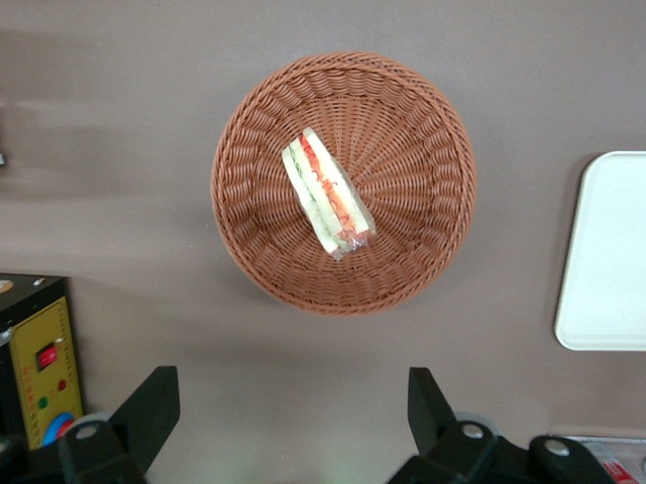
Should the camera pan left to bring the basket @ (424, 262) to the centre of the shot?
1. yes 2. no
2.
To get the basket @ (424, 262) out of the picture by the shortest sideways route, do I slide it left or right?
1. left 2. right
2.
